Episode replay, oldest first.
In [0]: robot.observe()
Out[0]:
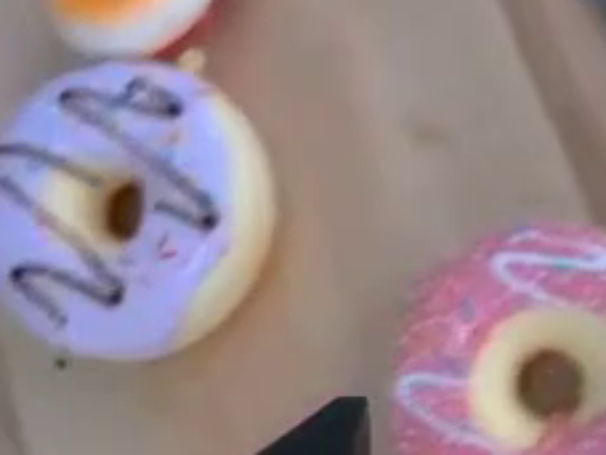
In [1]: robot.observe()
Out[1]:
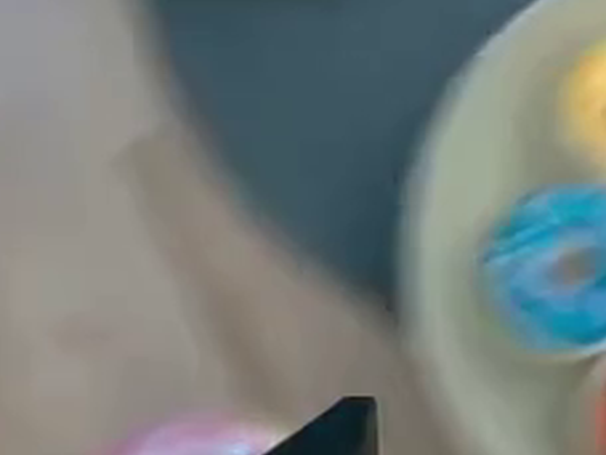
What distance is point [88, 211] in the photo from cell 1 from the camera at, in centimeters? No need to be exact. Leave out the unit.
28
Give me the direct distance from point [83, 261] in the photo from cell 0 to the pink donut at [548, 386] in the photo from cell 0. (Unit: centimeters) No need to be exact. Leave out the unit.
13
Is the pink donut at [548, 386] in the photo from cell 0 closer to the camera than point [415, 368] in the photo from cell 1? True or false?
True
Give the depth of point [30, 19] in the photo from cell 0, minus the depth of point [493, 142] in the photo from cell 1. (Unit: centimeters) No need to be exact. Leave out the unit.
5
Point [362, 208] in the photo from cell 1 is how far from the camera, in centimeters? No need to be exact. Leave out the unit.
27
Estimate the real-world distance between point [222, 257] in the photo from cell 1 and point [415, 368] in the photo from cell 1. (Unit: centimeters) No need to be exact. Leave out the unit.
7
